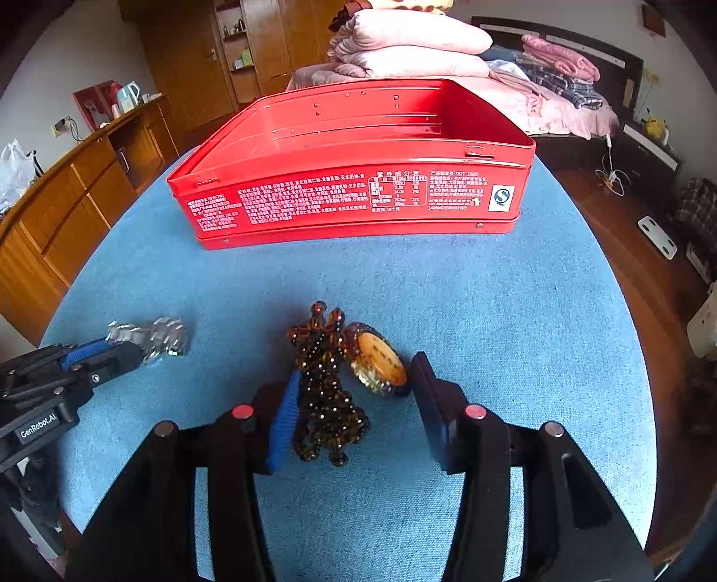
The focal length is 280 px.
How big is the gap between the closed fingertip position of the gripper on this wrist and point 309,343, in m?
0.03

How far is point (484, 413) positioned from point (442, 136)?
0.32 m

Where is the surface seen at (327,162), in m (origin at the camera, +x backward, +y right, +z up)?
(-0.138, -0.017, 0.072)

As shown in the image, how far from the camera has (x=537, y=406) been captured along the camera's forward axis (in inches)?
4.03

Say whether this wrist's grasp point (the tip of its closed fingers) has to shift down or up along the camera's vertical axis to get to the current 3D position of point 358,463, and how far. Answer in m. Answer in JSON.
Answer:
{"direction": "down", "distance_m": 0.035}

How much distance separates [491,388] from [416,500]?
0.06 meters

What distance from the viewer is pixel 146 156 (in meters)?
1.26

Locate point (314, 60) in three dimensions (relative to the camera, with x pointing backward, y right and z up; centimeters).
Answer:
(-229.0, -52.2, 269.6)

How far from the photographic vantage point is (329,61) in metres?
2.35

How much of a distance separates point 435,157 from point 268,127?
275 millimetres

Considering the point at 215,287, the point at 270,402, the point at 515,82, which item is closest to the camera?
the point at 270,402

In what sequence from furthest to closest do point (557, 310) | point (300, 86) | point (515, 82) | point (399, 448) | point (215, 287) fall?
point (300, 86) → point (515, 82) → point (215, 287) → point (557, 310) → point (399, 448)

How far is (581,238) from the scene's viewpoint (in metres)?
0.17

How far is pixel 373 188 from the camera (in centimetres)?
15.2

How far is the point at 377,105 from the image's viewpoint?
11.43 inches

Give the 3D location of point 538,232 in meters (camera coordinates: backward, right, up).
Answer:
(-0.171, 0.134, 0.046)

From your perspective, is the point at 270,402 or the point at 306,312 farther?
the point at 306,312

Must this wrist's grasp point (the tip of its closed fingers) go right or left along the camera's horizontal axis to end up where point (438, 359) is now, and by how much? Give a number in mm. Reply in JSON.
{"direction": "right", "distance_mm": 37}

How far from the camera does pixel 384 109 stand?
0.29m

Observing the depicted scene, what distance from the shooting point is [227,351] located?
13.9cm

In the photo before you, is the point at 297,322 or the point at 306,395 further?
the point at 297,322

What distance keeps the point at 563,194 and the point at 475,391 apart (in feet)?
0.73

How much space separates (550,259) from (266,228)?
19.6cm

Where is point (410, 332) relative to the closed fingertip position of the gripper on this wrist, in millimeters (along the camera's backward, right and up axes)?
(-7, 24, 17)

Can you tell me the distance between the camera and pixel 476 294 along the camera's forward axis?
0.14 meters

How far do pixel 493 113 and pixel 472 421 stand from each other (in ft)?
0.73

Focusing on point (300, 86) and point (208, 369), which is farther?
point (300, 86)
